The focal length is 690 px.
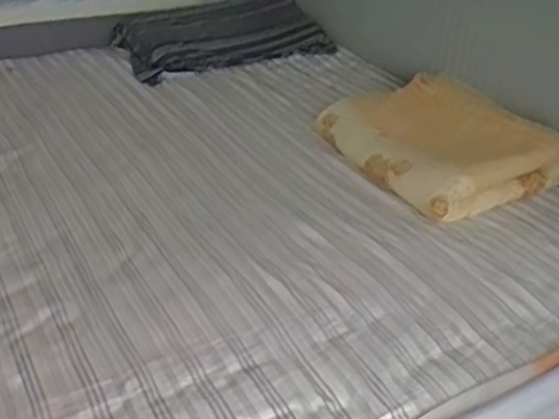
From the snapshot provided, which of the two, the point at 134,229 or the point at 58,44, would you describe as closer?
the point at 134,229

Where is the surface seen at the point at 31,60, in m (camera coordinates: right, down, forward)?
(-0.763, -0.458, 2.112)

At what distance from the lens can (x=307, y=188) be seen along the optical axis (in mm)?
1483

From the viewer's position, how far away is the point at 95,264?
128.5 cm

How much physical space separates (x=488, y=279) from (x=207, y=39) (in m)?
1.255

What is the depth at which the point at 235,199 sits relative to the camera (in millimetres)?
1442

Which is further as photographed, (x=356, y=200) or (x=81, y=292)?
(x=356, y=200)

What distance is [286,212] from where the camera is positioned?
1.413m

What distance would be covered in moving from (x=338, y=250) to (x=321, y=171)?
28.4 centimetres

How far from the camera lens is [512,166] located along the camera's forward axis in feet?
4.755

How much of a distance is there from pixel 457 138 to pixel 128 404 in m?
0.909

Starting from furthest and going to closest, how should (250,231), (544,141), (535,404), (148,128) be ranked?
(148,128), (544,141), (250,231), (535,404)

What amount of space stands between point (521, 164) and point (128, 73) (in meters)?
1.210

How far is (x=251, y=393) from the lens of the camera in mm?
1034

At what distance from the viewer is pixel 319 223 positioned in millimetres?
1391

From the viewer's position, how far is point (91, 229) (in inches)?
54.23

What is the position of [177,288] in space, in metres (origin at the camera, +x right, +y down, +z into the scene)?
(-0.179, 0.139, 1.216)

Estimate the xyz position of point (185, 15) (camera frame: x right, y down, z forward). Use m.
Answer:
(-0.303, -0.624, 2.214)

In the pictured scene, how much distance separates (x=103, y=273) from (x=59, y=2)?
1309 millimetres

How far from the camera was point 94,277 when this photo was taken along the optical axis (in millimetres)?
1250

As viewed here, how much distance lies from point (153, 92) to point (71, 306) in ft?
3.288

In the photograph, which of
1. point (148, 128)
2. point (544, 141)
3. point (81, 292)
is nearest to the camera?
point (81, 292)

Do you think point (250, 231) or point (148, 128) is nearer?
point (250, 231)
